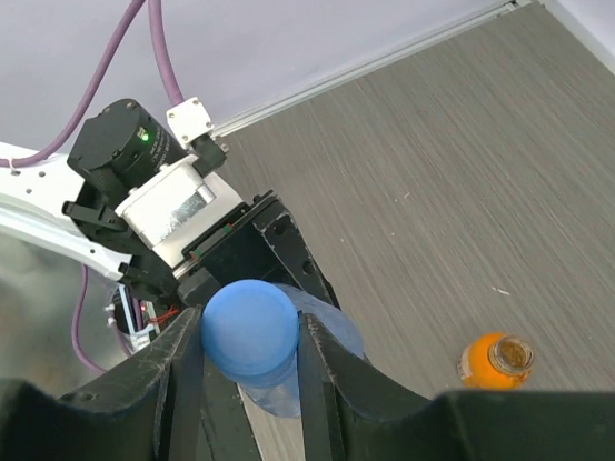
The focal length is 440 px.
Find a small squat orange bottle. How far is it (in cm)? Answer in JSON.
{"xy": [497, 361], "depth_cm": 44.8}
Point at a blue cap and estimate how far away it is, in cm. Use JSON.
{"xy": [250, 319], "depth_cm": 13.5}
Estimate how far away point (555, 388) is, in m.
0.520
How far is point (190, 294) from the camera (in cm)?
24.6
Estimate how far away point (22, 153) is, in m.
0.360
